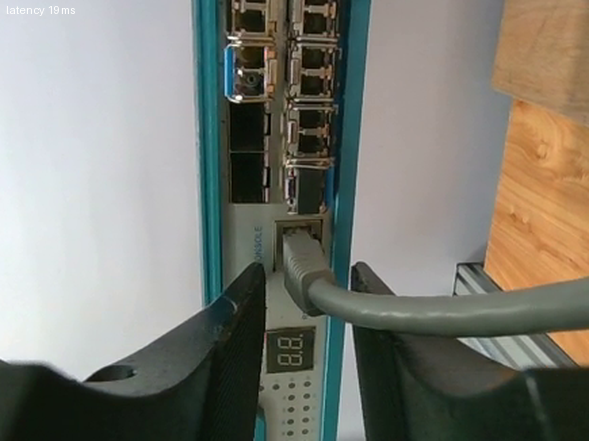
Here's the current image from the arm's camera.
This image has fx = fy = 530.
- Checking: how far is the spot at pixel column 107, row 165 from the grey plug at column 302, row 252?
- roughly 0.483 meters
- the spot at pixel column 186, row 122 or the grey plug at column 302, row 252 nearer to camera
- the grey plug at column 302, row 252
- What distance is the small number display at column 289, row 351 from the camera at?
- roughly 0.165 meters
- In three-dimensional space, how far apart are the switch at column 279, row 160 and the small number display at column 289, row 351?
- roughly 0.062 meters
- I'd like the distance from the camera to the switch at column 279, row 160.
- roughly 0.139 meters
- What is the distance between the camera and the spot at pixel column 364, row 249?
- roughly 0.657 meters
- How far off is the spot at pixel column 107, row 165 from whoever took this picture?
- roughly 0.568 meters
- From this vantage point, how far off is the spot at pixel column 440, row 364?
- roughly 0.082 meters
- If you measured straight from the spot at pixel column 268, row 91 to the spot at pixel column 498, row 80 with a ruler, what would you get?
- roughly 0.490 meters
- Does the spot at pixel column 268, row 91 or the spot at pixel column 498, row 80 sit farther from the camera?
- the spot at pixel column 498, row 80
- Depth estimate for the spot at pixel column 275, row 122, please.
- roughly 0.134 meters
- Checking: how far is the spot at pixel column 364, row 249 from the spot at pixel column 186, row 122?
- roughly 0.265 meters
